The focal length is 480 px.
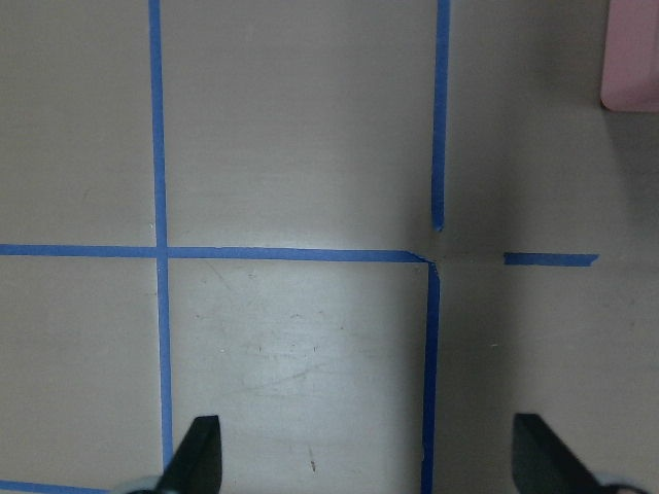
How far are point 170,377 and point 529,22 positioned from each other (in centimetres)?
42.7

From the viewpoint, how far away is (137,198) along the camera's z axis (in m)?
0.422

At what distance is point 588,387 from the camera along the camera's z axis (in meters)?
0.400

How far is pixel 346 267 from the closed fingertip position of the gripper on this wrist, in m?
0.252

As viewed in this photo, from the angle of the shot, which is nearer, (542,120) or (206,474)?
(206,474)

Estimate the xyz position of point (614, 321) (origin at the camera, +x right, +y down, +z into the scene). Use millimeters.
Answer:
(232, 60, 392)

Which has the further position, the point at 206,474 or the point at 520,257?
the point at 520,257

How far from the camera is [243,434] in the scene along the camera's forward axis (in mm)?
436

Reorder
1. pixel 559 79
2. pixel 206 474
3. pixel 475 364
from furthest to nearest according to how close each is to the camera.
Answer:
pixel 475 364 > pixel 559 79 > pixel 206 474

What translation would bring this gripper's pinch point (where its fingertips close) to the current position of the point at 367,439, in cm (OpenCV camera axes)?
(1.9, 11.3, 26.4)

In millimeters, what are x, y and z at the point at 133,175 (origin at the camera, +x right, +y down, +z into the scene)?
(-175, -65, 420)

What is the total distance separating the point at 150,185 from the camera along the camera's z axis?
41.9 cm

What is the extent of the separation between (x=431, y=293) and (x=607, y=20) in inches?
9.93

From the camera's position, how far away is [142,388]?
44.1 cm

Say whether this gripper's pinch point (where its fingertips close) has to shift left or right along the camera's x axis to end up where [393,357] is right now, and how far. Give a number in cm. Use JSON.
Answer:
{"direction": "right", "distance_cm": 4.1}

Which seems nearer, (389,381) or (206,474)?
(206,474)

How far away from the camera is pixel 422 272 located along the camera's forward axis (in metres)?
0.403

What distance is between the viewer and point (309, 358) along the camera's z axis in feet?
1.383

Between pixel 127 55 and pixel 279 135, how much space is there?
0.490 feet

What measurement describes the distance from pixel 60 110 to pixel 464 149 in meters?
0.352

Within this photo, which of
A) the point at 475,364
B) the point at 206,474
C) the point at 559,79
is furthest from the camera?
the point at 475,364

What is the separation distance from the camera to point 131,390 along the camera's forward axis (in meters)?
0.443

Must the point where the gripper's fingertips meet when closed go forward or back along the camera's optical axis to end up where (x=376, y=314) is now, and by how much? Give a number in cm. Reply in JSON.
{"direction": "forward", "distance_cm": 25.1}

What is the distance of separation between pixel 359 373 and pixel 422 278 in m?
0.100

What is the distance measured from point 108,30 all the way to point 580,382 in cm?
50.0

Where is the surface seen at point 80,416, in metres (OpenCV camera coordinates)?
(-0.238, 0.159, 0.451)

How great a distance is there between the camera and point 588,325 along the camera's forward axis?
394 mm
